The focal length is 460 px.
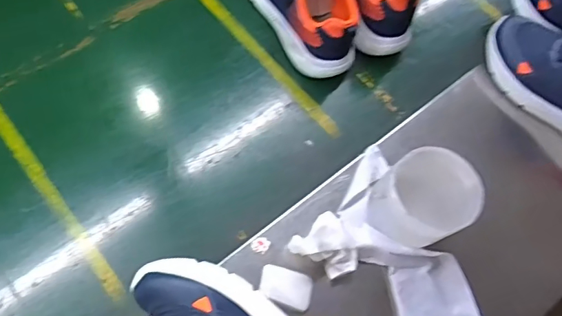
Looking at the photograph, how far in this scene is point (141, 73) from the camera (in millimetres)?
621

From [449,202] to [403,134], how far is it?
124 mm

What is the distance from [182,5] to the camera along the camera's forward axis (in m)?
0.680

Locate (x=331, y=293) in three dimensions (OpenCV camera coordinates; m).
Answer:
(0.053, 0.152, 0.521)

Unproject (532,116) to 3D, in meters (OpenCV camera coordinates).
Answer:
(0.322, -0.052, 0.673)

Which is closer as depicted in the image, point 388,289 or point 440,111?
point 388,289

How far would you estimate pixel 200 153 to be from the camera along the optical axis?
0.594m

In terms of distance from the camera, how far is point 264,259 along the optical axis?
0.521 m

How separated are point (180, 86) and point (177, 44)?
0.220 feet

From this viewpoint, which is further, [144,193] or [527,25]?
[527,25]

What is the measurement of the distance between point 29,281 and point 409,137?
0.504m

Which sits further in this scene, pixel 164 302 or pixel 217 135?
pixel 217 135

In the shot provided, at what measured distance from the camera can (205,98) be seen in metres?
0.624

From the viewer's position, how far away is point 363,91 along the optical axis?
683 millimetres

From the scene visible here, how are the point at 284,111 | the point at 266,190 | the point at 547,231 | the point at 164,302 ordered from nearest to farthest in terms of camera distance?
the point at 164,302 → the point at 266,190 → the point at 284,111 → the point at 547,231

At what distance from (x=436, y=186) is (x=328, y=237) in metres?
0.145

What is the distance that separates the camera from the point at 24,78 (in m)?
0.582

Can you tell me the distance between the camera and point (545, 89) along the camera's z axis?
65.3cm

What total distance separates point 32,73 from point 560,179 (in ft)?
2.433

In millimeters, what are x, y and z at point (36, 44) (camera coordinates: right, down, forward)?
(-344, -160, 609)

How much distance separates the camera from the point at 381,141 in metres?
0.617

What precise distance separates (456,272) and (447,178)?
10.7 centimetres

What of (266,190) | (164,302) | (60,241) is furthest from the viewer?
(266,190)
